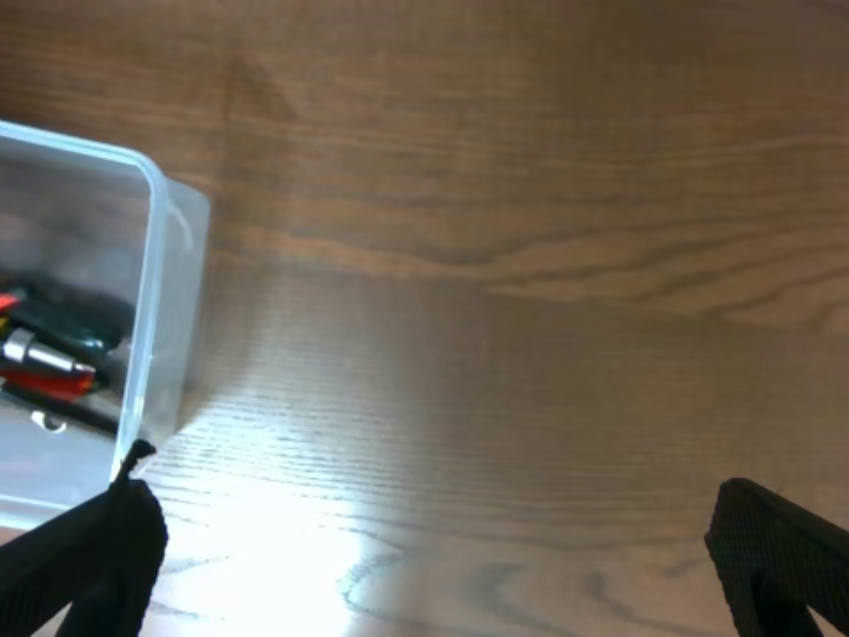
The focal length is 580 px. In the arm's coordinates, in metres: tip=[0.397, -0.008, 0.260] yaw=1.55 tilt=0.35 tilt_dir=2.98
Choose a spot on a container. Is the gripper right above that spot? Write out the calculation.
Container: at (161, 230)
Spot straight below the gripper: (412, 337)
Error right in the image ≈ -0.113 m
Error up in the image ≈ 0.060 m
Image right, in the arm's axes = (cos(yaw), sin(yaw)) = (cos(1.55), sin(1.55)) = (0.021, 1.000)
Image up, in the arm's axes = (-sin(yaw), cos(yaw)) = (-1.000, 0.021)
Move = error right * image right + error up * image up = -0.113 * (0.021, 1.000) + 0.060 * (-1.000, 0.021) = (-0.062, -0.112) m
Target = tip + move = (0.397, -0.008) + (-0.062, -0.112) = (0.335, -0.120) m
Length of the move = sqrt((-0.062)^2 + (-0.112)^2) = 0.128 m
Lined up (within 0.02 m)? 0.128 >= 0.02, so no
